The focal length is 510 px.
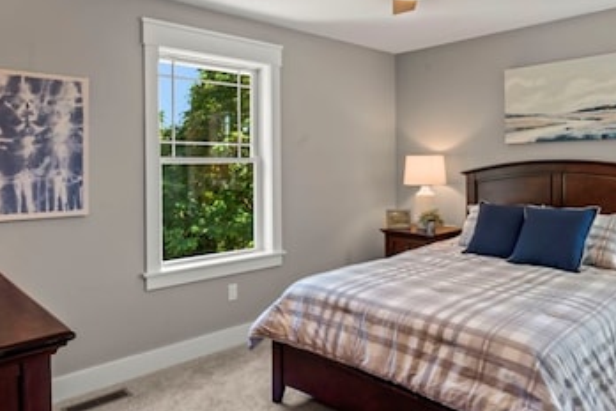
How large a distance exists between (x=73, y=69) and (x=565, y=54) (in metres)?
3.47

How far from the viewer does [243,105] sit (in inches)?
159

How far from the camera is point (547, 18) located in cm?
366

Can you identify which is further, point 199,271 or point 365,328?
point 199,271

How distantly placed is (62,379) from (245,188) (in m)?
1.71

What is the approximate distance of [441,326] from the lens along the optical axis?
7.12 ft

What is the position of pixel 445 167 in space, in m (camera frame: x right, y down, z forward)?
(1.25, -0.35, 4.50)

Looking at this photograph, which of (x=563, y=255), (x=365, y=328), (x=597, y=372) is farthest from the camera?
(x=563, y=255)

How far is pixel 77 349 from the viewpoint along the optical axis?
3257 mm

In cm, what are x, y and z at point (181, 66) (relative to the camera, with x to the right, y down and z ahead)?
(-90, -101, 366)

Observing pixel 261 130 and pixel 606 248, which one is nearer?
pixel 606 248

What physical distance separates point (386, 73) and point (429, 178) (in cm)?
126

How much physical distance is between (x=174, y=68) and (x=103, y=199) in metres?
1.04

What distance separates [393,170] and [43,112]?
317cm

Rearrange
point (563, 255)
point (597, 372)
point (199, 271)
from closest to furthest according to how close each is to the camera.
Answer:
point (597, 372), point (563, 255), point (199, 271)

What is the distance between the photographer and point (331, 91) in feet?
14.6

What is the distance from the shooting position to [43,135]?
302cm

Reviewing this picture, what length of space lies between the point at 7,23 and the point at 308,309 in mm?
2250

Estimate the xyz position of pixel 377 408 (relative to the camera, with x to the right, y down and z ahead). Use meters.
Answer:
(0.34, 0.93, 2.46)

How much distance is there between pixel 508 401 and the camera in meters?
1.87

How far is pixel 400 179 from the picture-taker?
5.10 m

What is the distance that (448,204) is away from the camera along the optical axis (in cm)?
467
